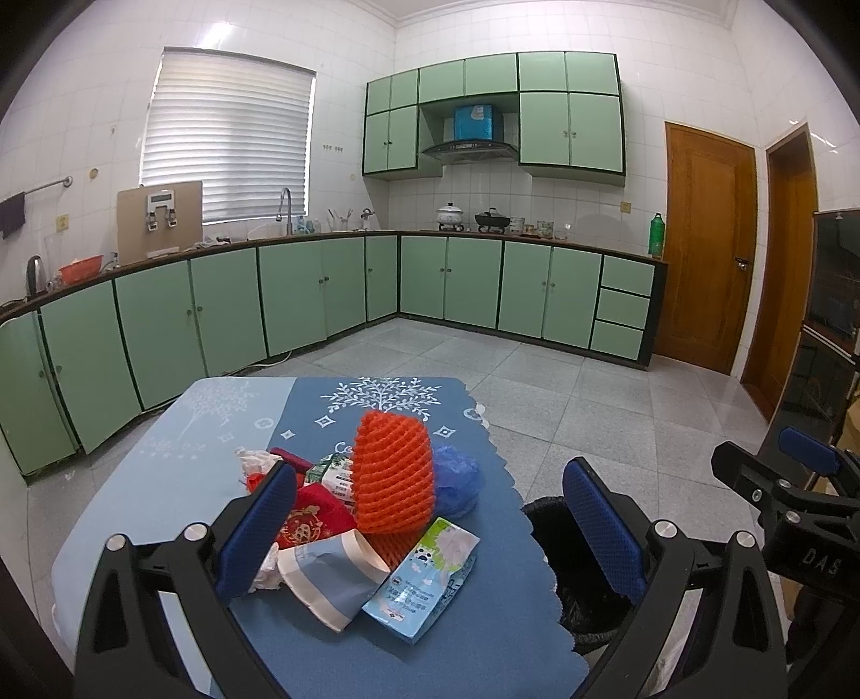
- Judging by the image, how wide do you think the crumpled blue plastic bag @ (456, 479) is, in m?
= 0.046
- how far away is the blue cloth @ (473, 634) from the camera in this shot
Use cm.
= 20.9
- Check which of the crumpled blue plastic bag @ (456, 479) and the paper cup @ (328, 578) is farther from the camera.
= crumpled blue plastic bag
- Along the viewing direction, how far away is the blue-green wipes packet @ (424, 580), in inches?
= 9.4
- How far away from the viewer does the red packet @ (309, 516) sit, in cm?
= 25.1
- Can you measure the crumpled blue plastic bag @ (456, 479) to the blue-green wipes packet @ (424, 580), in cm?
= 9.7
